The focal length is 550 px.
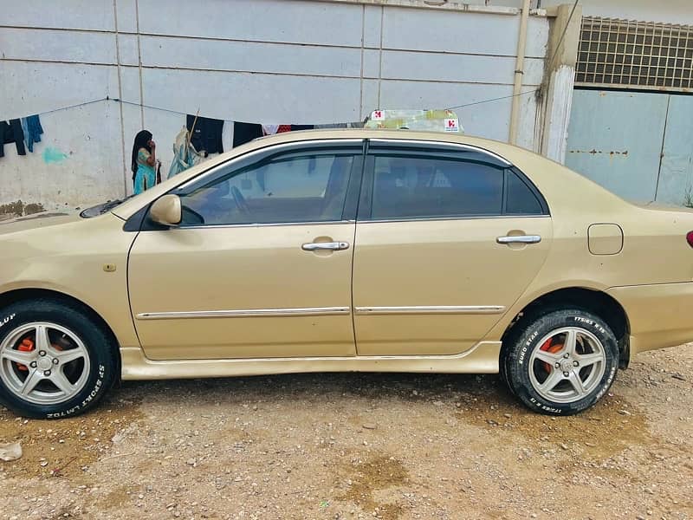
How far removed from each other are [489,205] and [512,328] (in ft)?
2.53

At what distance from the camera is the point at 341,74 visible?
25.0 ft

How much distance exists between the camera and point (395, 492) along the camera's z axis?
258 centimetres

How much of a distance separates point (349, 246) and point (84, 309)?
5.01ft

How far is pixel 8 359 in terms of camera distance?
303 centimetres

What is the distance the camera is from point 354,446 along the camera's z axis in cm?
296

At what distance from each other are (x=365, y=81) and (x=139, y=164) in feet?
10.9

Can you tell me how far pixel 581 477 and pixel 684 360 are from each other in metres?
2.14

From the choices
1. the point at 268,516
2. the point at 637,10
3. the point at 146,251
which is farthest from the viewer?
the point at 637,10

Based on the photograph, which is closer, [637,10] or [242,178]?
[242,178]

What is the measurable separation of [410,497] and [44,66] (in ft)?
23.6

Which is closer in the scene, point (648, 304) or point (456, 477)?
point (456, 477)

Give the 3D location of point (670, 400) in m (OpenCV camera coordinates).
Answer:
(2.12, 0.92, 3.59)

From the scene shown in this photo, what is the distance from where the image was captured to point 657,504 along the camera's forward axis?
2.54 meters

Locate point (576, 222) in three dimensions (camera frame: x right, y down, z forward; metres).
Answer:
(1.32, -0.22, 3.15)

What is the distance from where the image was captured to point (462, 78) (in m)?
7.89

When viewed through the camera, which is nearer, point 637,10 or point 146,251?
point 146,251

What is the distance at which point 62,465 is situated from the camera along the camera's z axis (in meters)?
2.73

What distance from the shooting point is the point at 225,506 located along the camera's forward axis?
2.46 meters

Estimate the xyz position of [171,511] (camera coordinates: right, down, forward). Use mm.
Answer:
(-774, 1110, 2416)

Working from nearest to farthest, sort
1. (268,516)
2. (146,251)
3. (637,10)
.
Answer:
(268,516)
(146,251)
(637,10)

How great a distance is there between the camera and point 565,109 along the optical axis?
314 inches

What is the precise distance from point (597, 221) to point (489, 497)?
1.66 metres
